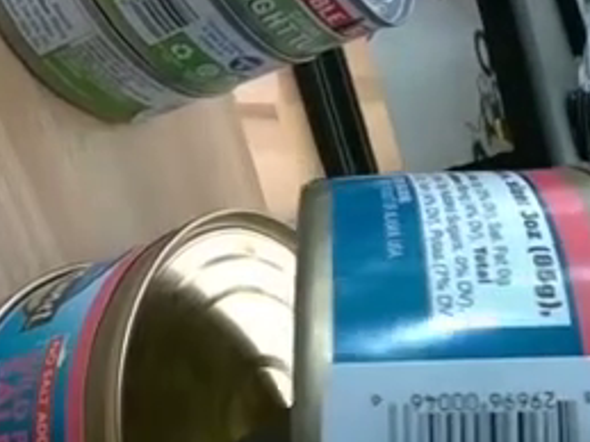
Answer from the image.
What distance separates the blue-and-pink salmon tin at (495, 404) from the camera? Looking through the camera, the blue-and-pink salmon tin at (495, 404) is about 7.6 cm away.
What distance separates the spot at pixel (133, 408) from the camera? Looking through the camera, the spot at pixel (133, 408) is about 11.4 cm away.
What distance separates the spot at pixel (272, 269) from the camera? Looking through the camera, the spot at pixel (272, 269) is about 14.8 cm away.
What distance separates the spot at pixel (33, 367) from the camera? Looking through the camera, the spot at pixel (33, 367) is about 12.6 cm away.
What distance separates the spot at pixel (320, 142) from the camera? Looking through the camera, the spot at pixel (320, 142) is about 68.2 cm away.
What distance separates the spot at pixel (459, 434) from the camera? Looking through the camera, the spot at pixel (459, 434) is about 7.5 cm away.
